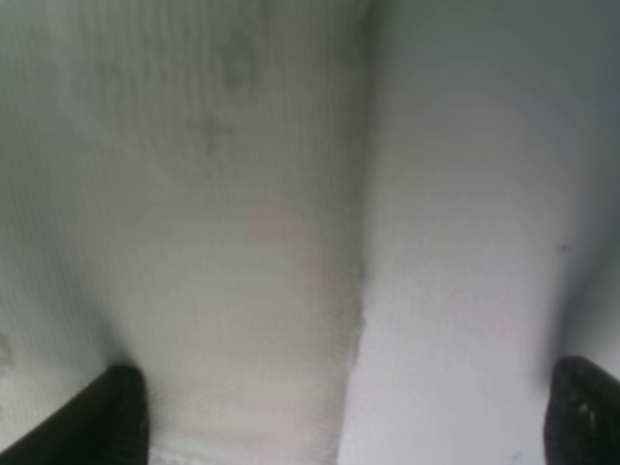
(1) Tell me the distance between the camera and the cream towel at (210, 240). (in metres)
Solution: 0.109 m.
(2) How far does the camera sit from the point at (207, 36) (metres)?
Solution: 0.093 m.
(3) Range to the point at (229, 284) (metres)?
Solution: 0.113 m.
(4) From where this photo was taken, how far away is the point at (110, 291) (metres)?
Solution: 0.114 m.
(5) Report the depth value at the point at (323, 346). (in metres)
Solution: 0.119 m.
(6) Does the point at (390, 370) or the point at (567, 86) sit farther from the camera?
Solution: The point at (390, 370).
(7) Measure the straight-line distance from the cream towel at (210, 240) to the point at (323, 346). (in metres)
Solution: 0.029 m.
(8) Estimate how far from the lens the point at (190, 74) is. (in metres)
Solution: 0.095 m.
